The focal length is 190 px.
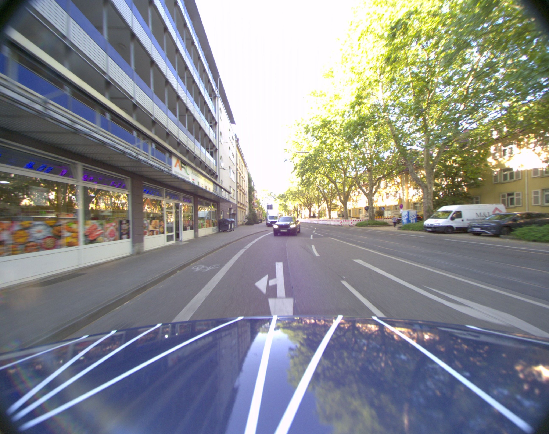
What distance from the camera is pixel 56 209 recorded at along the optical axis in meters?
15.5

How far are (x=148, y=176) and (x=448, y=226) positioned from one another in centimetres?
2057

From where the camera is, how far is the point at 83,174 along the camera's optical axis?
5.75 m

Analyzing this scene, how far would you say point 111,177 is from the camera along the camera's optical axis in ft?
21.5

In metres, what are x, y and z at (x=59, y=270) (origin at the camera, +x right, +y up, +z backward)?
(-5.48, -1.30, -4.88)

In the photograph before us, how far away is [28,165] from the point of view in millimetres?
5017

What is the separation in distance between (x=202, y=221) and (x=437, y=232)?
63.3 ft

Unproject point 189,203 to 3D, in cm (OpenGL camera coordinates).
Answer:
(-671, 123, -1496)

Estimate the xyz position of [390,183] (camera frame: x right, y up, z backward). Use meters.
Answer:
(25.58, 7.86, -42.94)

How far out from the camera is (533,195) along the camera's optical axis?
20152 millimetres

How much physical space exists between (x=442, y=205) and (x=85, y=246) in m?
34.0

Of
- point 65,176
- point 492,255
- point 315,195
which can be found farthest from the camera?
point 315,195

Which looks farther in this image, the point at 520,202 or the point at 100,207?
the point at 520,202

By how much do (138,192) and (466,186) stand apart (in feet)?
112

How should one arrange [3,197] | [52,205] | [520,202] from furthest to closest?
[520,202] > [52,205] > [3,197]

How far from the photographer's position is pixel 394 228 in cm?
2534

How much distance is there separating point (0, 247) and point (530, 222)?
23.8 meters

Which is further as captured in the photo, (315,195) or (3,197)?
(315,195)

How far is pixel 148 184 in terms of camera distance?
8421 mm

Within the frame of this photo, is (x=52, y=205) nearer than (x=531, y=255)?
No

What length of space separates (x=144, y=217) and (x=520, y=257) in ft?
49.8

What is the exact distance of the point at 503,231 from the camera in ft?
41.2

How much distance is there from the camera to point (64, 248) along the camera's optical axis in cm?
502
